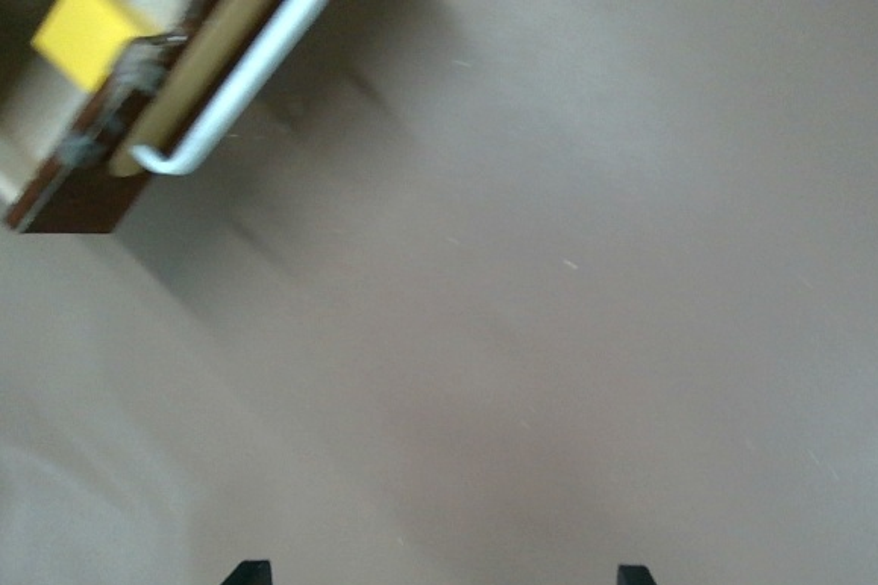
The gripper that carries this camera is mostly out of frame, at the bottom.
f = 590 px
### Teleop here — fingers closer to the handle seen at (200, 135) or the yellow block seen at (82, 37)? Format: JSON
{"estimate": "handle"}

